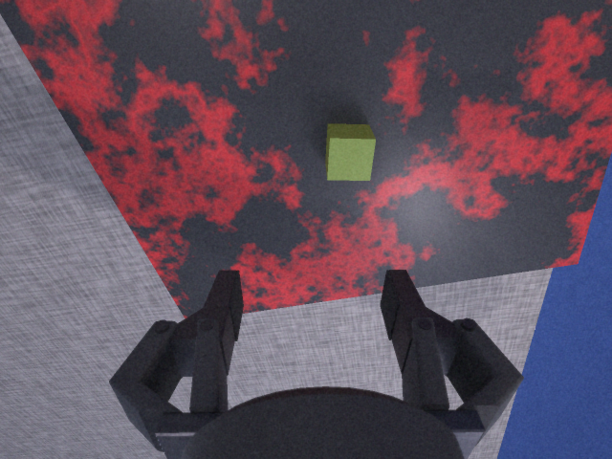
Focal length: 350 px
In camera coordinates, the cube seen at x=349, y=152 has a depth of 9.2 inches.
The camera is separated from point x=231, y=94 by 9.5 inches.
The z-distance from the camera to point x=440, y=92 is 9.5 inches.
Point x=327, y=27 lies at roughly 8.6 inches from the camera.
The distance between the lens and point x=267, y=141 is 10.2 inches.
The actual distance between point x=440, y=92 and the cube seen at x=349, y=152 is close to 3.1 inches.
